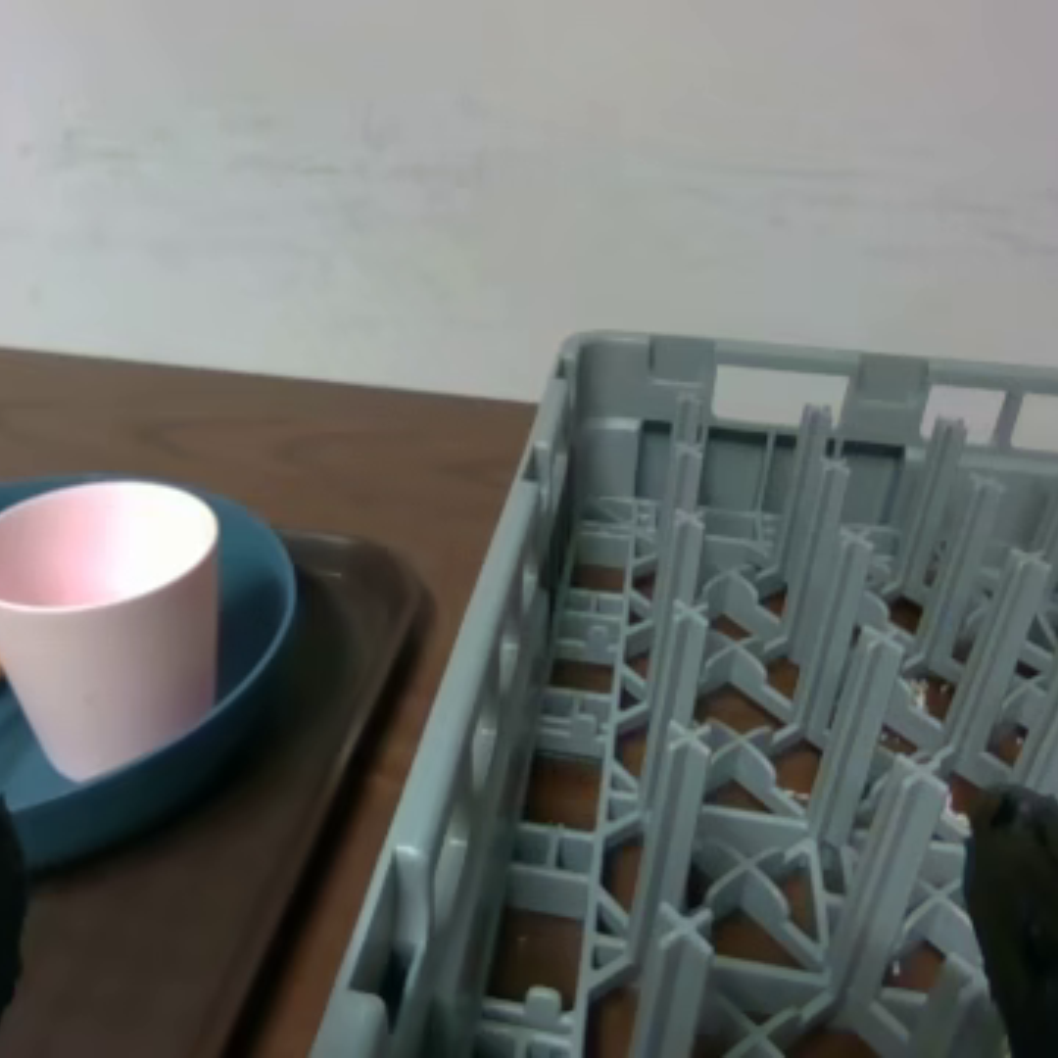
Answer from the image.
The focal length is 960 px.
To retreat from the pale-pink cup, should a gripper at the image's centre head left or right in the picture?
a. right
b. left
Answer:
a
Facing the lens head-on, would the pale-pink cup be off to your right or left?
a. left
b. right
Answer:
b
